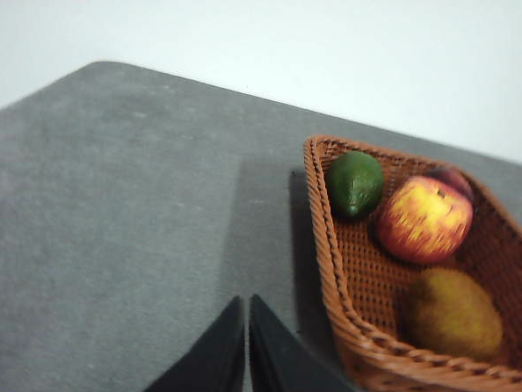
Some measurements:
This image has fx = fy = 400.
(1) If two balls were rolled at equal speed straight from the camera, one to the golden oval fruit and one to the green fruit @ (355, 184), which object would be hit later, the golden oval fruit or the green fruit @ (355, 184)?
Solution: The green fruit.
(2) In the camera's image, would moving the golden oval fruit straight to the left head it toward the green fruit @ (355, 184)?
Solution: Yes.
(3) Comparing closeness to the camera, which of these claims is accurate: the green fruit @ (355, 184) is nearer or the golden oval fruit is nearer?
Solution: The golden oval fruit is nearer.
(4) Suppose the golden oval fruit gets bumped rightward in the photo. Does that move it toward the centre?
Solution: No.
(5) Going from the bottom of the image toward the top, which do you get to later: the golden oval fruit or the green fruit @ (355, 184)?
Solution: The green fruit.
